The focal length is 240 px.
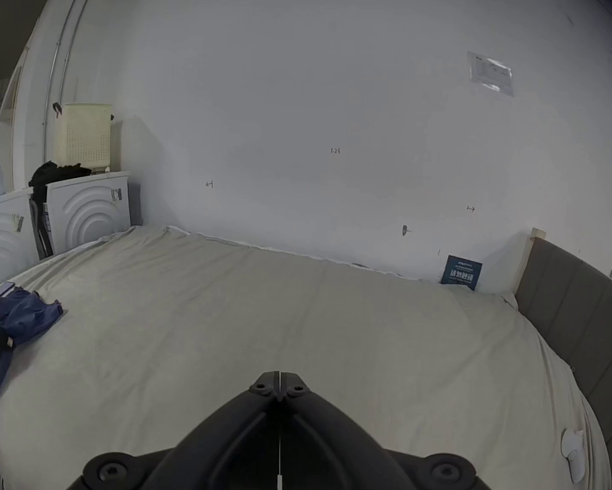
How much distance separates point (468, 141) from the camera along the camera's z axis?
32.30 inches

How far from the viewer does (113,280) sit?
60.0 centimetres

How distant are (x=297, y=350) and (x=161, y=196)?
1.35 meters

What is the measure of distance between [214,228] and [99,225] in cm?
72.2

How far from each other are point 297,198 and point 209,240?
0.45 m

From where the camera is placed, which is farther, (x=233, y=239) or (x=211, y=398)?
(x=233, y=239)

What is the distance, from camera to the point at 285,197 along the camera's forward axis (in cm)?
110.6

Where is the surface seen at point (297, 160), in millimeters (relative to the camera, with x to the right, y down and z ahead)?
(-32, -379, 1049)

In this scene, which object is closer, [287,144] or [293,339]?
[293,339]

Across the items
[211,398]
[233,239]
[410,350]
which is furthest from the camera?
[233,239]

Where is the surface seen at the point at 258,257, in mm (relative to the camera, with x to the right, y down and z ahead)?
(-187, 50, 937)

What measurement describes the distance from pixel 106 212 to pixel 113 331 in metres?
1.10

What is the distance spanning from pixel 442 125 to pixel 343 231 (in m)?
0.64

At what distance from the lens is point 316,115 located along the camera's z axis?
0.97 metres

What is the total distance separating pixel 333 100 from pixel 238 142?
1.596 feet

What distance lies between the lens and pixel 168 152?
122.6 cm

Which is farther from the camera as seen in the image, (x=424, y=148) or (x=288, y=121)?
(x=288, y=121)

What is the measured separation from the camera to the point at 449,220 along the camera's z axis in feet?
3.05

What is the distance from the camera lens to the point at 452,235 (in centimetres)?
93.9

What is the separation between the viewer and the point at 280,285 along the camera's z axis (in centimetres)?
73.4

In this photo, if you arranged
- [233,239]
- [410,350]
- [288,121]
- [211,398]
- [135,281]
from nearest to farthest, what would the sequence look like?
[211,398], [410,350], [135,281], [288,121], [233,239]

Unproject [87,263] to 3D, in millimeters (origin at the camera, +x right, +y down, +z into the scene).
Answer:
(-828, 48, 663)

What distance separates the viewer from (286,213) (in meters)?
1.13
